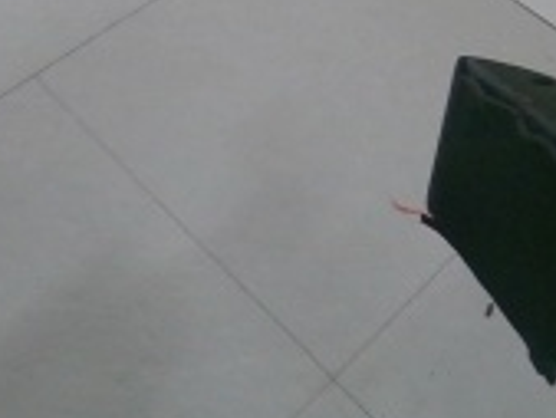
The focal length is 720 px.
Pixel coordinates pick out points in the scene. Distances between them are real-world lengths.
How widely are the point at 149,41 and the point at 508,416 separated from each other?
0.356ft

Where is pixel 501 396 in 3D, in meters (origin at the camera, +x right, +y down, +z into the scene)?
(0.040, 0.034, 0.145)

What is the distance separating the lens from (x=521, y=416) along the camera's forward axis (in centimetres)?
14.4

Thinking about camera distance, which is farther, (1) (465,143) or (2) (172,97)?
(2) (172,97)

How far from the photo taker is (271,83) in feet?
0.56

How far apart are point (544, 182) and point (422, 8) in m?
0.12

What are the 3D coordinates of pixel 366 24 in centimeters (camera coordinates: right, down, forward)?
(2.1, -4.6, 18.4)

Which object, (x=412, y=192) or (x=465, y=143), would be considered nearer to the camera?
(x=465, y=143)

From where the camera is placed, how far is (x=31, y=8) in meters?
0.17

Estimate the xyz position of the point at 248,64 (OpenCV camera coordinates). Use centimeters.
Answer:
(-0.7, -3.5, 17.1)

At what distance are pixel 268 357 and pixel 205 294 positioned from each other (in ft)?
0.05

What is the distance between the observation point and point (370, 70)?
6.96 inches

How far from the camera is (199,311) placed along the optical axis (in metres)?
0.14

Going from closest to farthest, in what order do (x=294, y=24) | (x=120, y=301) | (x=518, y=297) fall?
(x=518, y=297) → (x=120, y=301) → (x=294, y=24)

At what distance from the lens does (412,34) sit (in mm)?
185

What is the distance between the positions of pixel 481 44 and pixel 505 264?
0.11 m

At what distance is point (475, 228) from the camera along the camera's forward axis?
9.5 centimetres

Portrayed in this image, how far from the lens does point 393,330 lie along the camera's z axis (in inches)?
5.76

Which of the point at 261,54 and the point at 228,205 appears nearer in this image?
the point at 228,205

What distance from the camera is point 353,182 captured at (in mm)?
161

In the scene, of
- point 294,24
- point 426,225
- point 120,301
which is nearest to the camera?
point 120,301
